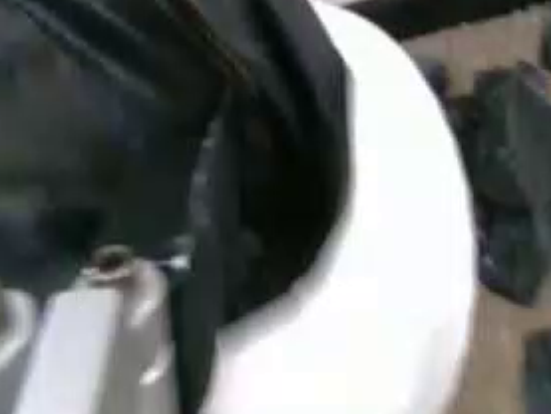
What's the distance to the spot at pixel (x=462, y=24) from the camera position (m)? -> 0.601
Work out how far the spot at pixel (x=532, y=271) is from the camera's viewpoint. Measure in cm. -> 50.0
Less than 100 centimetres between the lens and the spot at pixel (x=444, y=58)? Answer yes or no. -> yes
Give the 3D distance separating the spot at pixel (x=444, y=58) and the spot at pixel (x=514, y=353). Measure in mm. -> 220
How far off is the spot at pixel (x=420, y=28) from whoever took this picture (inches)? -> 24.3
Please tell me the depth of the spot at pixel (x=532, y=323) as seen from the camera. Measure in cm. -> 49.3
